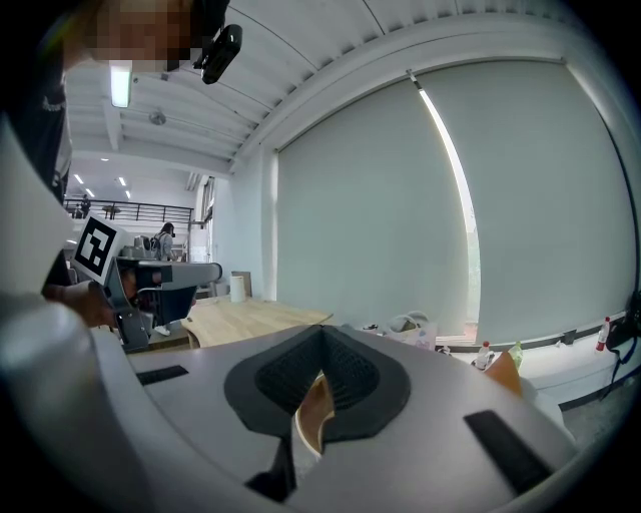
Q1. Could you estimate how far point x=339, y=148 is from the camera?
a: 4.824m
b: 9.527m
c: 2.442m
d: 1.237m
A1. d: 1.237m

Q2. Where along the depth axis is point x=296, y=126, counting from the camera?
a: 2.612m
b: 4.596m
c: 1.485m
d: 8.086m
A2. c: 1.485m

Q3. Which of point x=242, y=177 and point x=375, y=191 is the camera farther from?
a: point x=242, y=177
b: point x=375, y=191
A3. a: point x=242, y=177

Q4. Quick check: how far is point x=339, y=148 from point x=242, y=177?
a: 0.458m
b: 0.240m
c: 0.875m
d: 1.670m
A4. d: 1.670m

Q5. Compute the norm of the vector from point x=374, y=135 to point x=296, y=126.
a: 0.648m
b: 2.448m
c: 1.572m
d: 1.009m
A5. d: 1.009m

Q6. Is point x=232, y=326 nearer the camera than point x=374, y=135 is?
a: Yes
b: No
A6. a: Yes

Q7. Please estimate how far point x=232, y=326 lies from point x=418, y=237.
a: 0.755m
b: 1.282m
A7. b: 1.282m

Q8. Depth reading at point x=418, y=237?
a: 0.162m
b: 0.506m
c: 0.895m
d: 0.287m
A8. c: 0.895m

